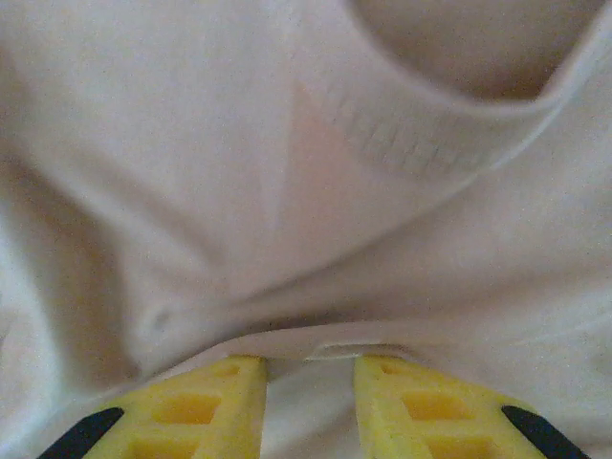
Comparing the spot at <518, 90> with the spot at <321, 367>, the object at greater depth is the spot at <321, 367>.
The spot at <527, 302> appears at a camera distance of 0.080 m.
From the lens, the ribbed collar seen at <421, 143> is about 0.069 m away.
